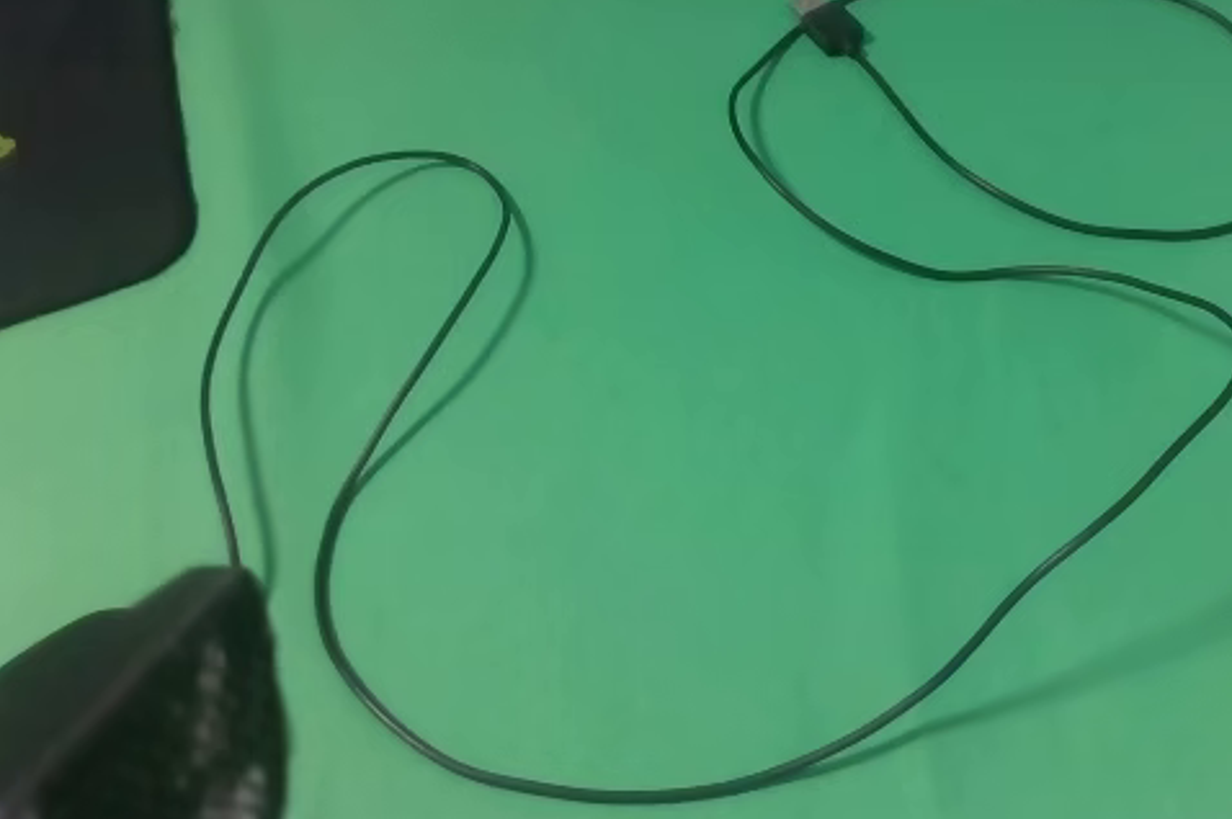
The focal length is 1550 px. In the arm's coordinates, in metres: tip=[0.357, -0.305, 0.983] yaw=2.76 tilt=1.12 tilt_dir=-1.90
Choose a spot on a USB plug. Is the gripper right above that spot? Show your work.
USB plug: at (820, 16)
Going straight down, the gripper lands: below the picture
Gap right in the picture: about -0.025 m
Gap up in the picture: about 0.340 m
Picture right, in the arm's axes = (cos(yaw), sin(yaw)) = (cos(2.76), sin(2.76)) = (-0.928, 0.372)
Picture up, in the arm's axes = (-sin(yaw), cos(yaw)) = (-0.372, -0.928)
Move = gap right * picture right + gap up * picture up = -0.025 * (-0.928, 0.372) + 0.340 * (-0.372, -0.928) = (-0.103, -0.325) m
Goal = tip + move = (0.357, -0.305) + (-0.103, -0.325) = (0.254, -0.630) m
Length of the move = sqrt((-0.103)^2 + (-0.325)^2) = 0.341 m
Lined up (within 0.02 m)? 0.341 >= 0.02, so no
